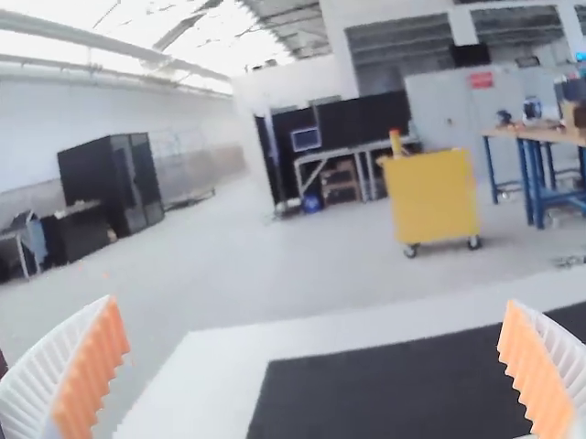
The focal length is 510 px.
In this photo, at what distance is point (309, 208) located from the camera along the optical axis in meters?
6.753

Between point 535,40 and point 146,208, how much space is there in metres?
6.561

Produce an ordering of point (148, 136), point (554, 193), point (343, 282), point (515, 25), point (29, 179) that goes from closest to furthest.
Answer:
point (343, 282) < point (554, 193) < point (29, 179) < point (515, 25) < point (148, 136)

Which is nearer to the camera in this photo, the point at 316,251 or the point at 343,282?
the point at 343,282

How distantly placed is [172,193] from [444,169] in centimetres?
578.2

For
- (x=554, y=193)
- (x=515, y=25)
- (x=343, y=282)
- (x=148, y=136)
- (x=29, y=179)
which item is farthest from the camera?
(x=148, y=136)

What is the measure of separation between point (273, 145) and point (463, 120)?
8.882 ft

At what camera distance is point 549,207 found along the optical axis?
421.3 cm

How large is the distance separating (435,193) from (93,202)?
198.85 inches

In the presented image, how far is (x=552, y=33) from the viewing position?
250.06 inches

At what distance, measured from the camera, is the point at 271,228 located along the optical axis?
20.118ft

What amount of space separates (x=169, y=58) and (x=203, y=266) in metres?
4.766

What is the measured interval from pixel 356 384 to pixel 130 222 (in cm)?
685.8

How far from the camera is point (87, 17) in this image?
527.7 cm

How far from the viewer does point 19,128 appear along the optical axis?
5486mm

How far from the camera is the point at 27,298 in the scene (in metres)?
4.833

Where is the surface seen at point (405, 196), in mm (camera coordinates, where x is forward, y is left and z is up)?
(3726, -665, 242)

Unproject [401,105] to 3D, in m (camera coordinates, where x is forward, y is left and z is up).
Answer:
(6.785, -1.191, 1.712)

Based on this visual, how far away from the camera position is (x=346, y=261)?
4.211 metres

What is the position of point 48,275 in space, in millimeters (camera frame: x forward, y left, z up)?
(5811, 3557, -626)

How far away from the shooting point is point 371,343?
952mm

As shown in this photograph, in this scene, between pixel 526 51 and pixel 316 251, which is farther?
pixel 526 51

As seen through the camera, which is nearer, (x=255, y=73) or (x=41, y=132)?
(x=41, y=132)
